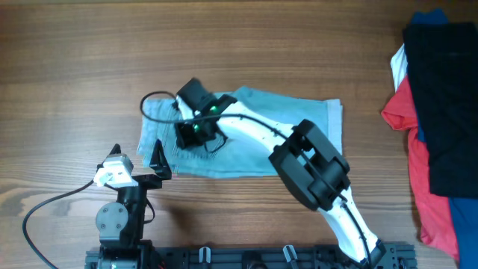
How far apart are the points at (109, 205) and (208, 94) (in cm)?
30.3
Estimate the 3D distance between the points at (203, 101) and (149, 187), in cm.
21.7
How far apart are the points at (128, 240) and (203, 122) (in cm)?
26.6
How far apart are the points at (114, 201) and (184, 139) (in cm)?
25.3
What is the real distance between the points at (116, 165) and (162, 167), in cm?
13.3
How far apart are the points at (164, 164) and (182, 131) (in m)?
0.111
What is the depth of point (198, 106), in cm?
73.7
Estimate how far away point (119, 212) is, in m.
0.594
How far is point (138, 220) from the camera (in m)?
0.669
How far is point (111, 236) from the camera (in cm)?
57.8
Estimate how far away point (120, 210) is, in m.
0.596
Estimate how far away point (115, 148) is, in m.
0.750
